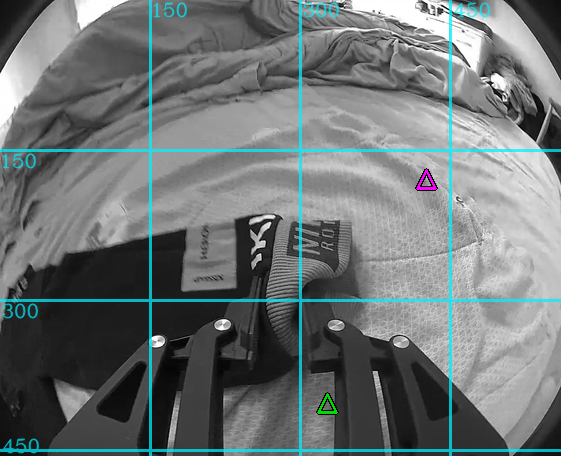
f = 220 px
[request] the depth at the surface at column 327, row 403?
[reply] 85 millimetres
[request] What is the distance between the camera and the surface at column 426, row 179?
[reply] 140 millimetres
